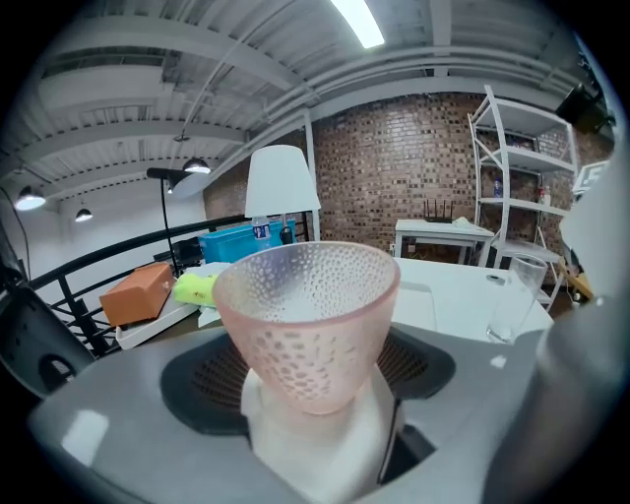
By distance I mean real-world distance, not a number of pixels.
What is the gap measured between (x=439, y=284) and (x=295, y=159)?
480 millimetres

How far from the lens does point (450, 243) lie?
98.9 cm

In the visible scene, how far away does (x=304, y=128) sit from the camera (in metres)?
2.149

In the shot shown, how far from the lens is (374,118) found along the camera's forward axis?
1.546 metres

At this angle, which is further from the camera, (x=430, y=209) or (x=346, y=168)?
(x=346, y=168)

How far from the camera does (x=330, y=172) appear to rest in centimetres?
216.4

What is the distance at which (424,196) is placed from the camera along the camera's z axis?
1.554 m

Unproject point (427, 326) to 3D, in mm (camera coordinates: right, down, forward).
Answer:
(123, 82, 129)

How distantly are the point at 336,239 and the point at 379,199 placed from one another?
0.934m

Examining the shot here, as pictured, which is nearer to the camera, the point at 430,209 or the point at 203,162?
the point at 430,209

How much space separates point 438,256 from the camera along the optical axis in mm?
1610

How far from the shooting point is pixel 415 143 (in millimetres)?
1398

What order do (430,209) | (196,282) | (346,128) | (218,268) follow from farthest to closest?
(346,128), (430,209), (218,268), (196,282)

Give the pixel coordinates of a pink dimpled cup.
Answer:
(307, 324)

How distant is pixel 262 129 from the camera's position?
106.18 inches

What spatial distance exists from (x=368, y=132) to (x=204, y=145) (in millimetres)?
3990

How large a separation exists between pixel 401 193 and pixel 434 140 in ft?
2.676

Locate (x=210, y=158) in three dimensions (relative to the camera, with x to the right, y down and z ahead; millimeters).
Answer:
(-3305, -2902, 3685)
